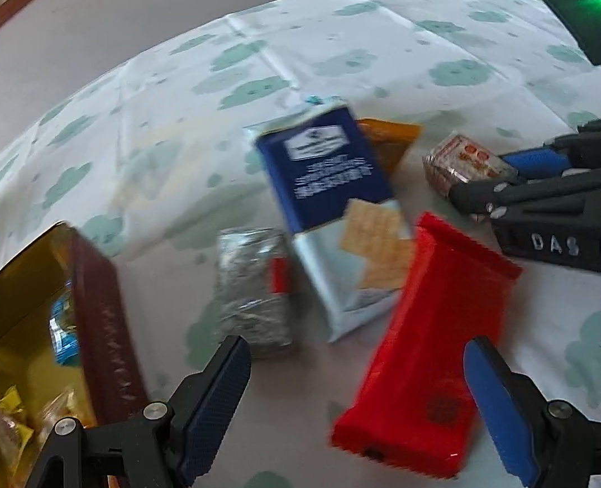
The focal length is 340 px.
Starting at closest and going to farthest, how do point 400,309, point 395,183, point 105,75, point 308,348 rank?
point 400,309 → point 308,348 → point 395,183 → point 105,75

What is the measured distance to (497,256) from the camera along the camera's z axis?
0.136 m

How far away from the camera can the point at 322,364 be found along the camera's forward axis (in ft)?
0.510

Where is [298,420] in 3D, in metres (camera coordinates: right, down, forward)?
(-0.003, 0.080, 0.143)

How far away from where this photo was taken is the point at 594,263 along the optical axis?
7.3cm

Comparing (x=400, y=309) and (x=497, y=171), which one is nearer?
(x=400, y=309)

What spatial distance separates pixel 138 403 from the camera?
14.6cm

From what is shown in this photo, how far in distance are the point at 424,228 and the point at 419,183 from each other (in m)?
0.067

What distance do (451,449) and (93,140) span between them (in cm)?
40.2

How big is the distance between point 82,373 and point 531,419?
161mm

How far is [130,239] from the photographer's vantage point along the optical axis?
8.75 inches

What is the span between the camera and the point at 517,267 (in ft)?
0.442

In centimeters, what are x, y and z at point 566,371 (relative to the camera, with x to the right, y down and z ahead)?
(12.9, 6.4, 12.4)

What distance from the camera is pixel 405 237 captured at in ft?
0.515

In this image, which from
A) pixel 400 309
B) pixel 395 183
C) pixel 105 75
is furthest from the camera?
pixel 105 75

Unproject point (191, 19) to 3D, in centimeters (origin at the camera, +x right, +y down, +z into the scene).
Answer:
(-38.8, -72.5, 91.9)

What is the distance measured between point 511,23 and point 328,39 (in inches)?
10.12

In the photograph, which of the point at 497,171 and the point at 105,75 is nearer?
the point at 497,171

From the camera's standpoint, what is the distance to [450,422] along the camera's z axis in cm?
11.6

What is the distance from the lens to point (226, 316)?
14.9 cm

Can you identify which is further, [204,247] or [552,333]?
[204,247]

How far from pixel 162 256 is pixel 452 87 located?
0.857 ft

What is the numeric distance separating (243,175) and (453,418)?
0.193 m
